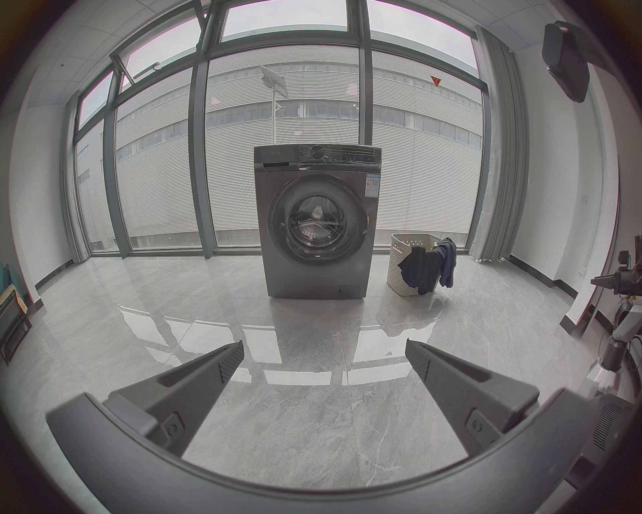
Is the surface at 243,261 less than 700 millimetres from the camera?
No
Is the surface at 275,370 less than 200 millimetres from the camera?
No
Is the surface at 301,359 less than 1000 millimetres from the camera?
Yes
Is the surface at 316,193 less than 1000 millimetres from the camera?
Yes
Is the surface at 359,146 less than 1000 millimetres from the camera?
Yes
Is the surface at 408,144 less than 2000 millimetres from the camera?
Yes
